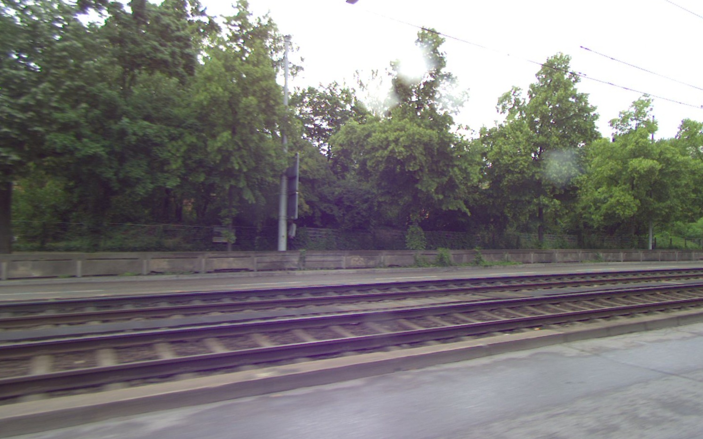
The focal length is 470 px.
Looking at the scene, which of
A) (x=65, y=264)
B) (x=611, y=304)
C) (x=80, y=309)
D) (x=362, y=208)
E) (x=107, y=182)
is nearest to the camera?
(x=80, y=309)

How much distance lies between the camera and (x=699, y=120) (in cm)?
4152

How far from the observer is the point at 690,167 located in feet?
114

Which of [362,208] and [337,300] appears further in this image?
[362,208]

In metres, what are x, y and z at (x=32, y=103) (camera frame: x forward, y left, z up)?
(15.23, 10.54, 3.69)

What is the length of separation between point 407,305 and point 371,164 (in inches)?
681

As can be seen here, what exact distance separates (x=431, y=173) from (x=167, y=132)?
44.7ft

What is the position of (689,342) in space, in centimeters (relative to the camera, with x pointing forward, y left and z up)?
(637, -458, -161)

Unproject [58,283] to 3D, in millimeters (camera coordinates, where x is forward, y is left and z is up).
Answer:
(13557, 8673, -1831)

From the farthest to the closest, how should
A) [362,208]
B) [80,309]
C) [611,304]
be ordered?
[362,208] → [611,304] → [80,309]

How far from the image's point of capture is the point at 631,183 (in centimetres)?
3695

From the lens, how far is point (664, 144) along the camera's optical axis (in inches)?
1331

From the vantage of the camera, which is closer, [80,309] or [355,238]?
[80,309]

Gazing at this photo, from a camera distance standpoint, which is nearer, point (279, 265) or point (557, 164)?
point (279, 265)

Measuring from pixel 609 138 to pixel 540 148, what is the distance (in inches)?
719

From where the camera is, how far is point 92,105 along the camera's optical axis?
1582 centimetres

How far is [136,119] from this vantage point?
54.6 ft

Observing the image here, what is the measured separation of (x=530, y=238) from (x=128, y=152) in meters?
24.8

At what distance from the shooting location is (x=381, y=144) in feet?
82.0

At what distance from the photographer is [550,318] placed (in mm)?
7929

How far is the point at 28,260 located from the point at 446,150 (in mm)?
19090

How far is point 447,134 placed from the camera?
2442 centimetres

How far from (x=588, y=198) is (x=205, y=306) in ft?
112
